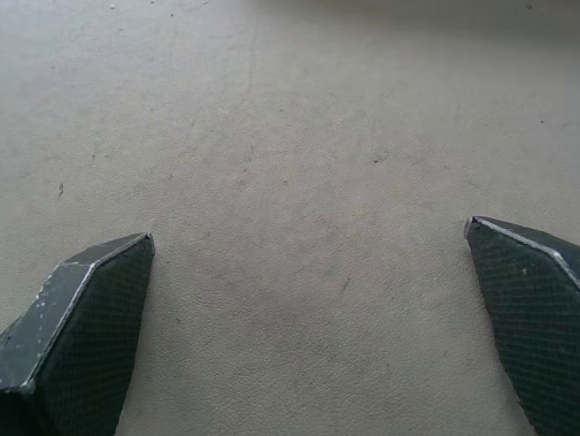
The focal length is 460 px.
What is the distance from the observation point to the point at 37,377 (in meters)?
0.056

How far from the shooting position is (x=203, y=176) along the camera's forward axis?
4.46 inches

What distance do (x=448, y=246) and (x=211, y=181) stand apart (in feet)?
0.190

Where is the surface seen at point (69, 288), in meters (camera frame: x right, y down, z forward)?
(-0.034, 0.011, 0.068)

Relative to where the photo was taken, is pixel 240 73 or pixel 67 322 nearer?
pixel 67 322

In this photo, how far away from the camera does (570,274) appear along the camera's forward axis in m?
0.070

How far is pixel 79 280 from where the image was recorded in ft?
0.229

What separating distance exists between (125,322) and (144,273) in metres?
0.017

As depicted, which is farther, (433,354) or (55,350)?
(433,354)

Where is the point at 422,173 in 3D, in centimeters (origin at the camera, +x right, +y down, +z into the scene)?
(3.4, -1.1, 11.7)

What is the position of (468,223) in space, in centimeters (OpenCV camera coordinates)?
(4.0, 0.1, 10.5)

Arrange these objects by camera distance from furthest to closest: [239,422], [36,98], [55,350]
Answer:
1. [36,98]
2. [239,422]
3. [55,350]

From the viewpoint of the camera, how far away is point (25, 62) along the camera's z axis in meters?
0.135

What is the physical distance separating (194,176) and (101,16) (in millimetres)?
77

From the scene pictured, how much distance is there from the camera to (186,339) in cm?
9.5

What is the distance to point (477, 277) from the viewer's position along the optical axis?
0.102 metres

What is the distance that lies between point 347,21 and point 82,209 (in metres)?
0.102

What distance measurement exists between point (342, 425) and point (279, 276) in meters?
0.035

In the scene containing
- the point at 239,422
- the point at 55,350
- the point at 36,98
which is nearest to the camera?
the point at 55,350

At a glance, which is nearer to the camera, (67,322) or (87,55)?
(67,322)

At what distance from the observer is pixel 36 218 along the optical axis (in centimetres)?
10.6

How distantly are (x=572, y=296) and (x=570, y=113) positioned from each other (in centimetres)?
8.5

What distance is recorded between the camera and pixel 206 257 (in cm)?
10.4
